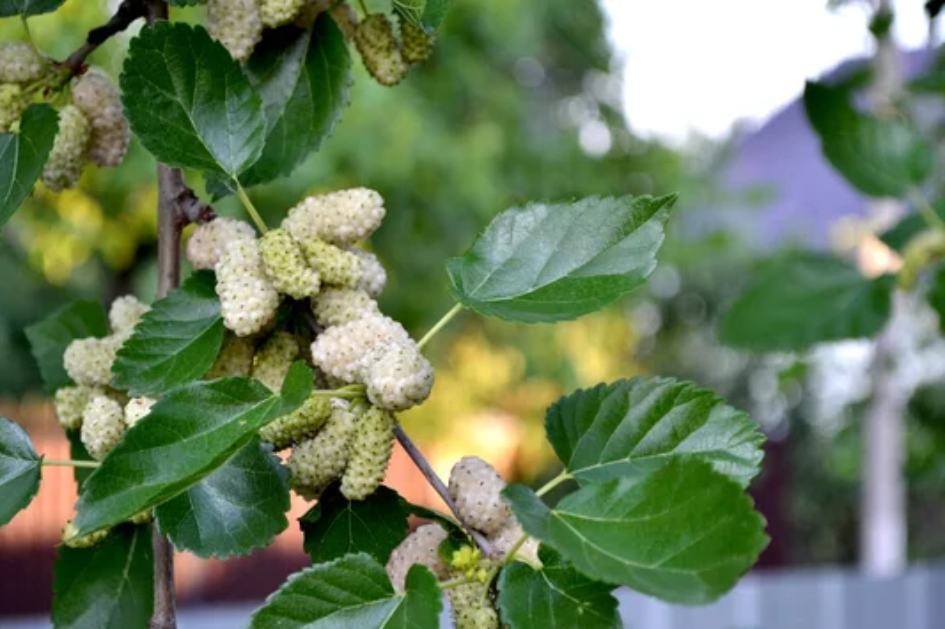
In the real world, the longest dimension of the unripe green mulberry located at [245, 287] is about 2.4 centimetres.
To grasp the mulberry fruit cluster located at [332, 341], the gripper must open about 4.7 centimetres.
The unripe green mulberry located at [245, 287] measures 1.3 centimetres across.
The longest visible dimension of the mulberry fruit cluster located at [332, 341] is 7.1 centimetres.
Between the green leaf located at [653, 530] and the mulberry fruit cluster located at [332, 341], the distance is 10.1 centimetres.
